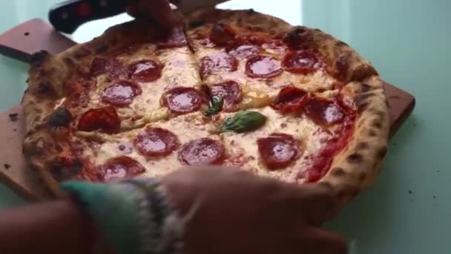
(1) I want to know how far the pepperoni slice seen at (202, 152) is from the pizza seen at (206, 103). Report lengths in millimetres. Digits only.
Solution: 71
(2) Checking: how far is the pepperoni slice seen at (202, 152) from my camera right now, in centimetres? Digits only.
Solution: 91.8
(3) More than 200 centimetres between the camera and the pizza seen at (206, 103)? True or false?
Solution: False
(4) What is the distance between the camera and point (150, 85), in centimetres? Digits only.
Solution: 99.5
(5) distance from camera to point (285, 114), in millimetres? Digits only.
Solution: 952
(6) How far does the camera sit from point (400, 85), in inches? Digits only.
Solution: 39.9
